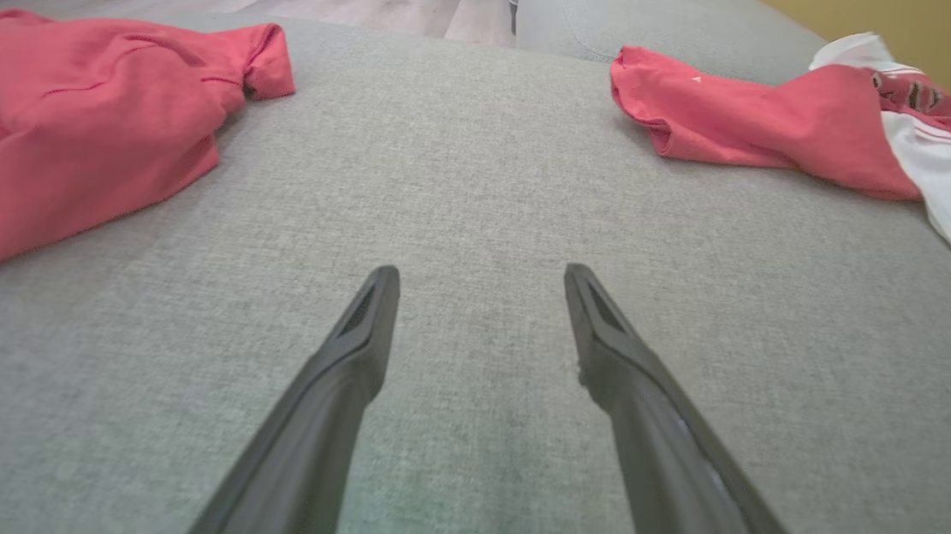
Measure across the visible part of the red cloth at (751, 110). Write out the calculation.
Real size ≈ 14.9 cm
Opposite edges: (611, 83), (885, 136)
Size in pixels = √((885 - 611)² + (136 - 83)²) = 279 px
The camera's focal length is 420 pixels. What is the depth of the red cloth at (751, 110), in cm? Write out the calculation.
Depth = focal length × real size / size in pixels = 420 × 14.9 / 279 = 22.4 cm
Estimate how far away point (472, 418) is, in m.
0.126
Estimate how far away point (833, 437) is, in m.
0.133
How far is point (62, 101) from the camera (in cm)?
12.8
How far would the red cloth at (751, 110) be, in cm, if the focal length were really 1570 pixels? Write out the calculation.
Depth = focal length × real size / size in pixels = 1570 × 14.9 / 279 = 83.8 cm
